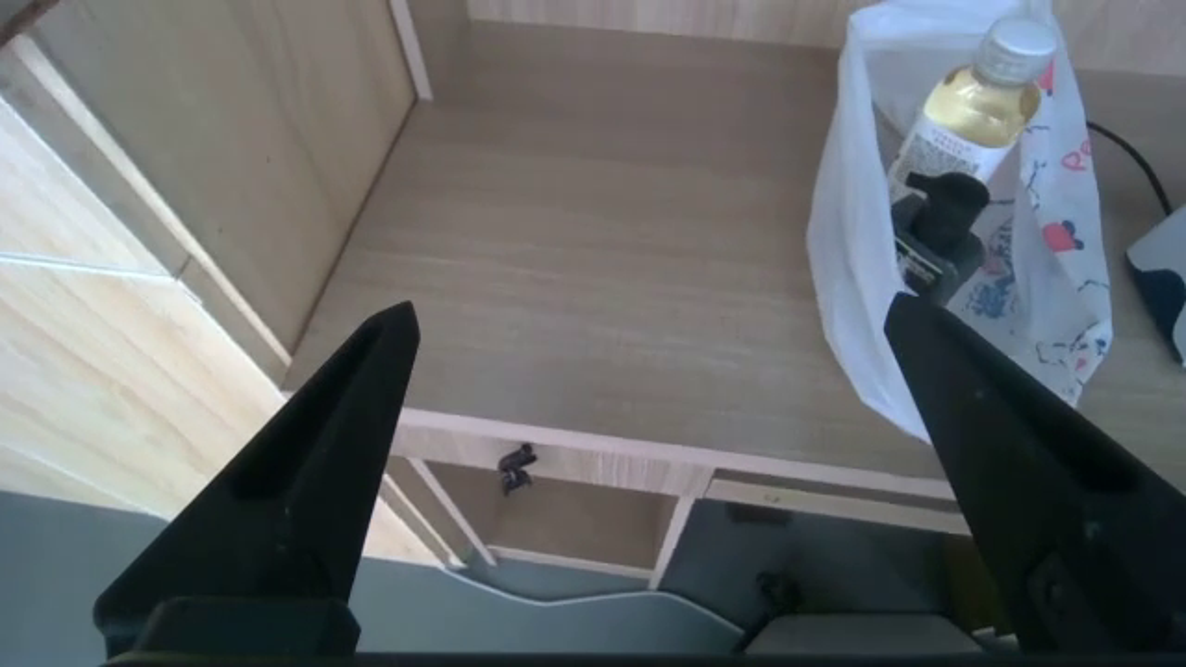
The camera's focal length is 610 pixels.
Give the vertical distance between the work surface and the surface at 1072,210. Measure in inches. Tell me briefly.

It's 3 inches up.

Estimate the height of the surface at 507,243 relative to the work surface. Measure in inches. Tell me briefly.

Its height is 0 inches.

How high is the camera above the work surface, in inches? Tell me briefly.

It's 15 inches up.

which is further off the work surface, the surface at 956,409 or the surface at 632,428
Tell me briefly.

It's the surface at 956,409.

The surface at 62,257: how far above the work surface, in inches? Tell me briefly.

Its height is 5 inches.

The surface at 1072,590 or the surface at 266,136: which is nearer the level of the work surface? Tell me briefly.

It's the surface at 266,136.

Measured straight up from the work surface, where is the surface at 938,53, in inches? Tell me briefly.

It's 4 inches up.

